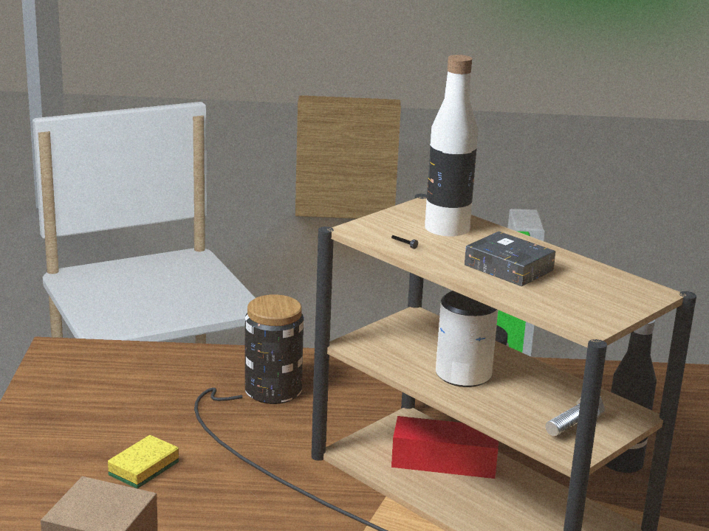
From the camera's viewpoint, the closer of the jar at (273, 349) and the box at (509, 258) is the box.
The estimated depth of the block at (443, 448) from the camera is 173 cm.
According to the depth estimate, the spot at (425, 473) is 174 cm from the camera.
